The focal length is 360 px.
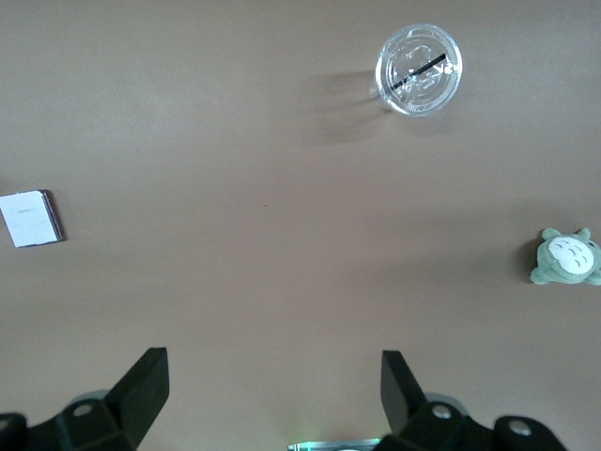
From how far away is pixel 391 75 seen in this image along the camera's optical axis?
42.7 cm

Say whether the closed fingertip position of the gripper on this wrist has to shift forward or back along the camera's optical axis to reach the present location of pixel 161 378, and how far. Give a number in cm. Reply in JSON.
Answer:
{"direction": "back", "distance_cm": 1.9}

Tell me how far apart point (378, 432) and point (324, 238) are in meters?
0.400

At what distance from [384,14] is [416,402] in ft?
1.824

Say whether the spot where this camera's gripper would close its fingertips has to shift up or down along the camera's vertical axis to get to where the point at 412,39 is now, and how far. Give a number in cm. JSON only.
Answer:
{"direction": "up", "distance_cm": 27.6}

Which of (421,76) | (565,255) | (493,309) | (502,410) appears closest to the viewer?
(421,76)

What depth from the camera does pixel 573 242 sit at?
21.96 inches

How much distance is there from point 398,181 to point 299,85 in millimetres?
215

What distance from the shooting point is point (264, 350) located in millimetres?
648

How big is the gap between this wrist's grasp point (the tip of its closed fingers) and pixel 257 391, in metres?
0.564

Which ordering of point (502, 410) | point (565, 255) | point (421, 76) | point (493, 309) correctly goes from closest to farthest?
1. point (421, 76)
2. point (565, 255)
3. point (493, 309)
4. point (502, 410)

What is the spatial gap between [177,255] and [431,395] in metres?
0.524

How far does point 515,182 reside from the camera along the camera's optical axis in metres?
0.580

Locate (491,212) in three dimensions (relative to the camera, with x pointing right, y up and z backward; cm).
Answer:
(30.8, 2.3, -59.1)

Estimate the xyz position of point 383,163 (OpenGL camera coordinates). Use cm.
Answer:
(12.7, 10.1, -57.4)

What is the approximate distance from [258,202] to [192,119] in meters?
0.163

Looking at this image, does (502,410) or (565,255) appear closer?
(565,255)

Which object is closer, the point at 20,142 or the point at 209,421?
the point at 20,142

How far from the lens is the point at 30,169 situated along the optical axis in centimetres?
57.5

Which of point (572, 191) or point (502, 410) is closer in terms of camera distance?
point (572, 191)

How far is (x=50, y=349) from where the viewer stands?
64.8cm

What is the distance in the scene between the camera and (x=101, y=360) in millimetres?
653

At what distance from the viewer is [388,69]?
0.423 metres

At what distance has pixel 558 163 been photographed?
573 mm

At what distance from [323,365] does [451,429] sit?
0.591 metres

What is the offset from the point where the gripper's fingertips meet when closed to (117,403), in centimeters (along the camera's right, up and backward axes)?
(-4.7, 0.5, 5.1)

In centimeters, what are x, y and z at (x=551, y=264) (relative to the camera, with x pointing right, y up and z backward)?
(38.6, -5.8, -55.8)
